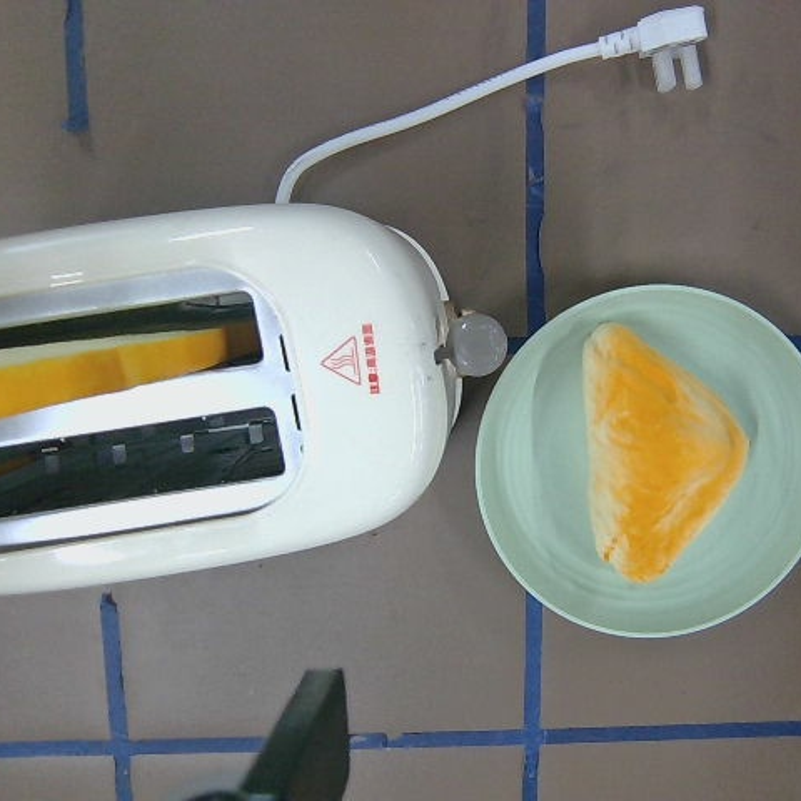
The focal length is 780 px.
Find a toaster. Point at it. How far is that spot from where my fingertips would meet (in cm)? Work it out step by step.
Where the fingertips would meet: pixel (576, 680), depth ≈ 16.0 cm
Toaster: pixel (221, 384), depth ≈ 27.8 cm
Forward = object depth − fingertip depth = 27.8 − 16.0 = 11.8 cm
Right of the fingertips ≈ -11.8 cm
Down from the fingertips ≈ -6.3 cm
Distance = √(forward² + right² + down²) = √(11.8² + (-11.8)² + (-6.3)²) = 17.8 cm
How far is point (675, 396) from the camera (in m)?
0.403
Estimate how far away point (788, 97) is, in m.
0.423
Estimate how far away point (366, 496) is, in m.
0.285
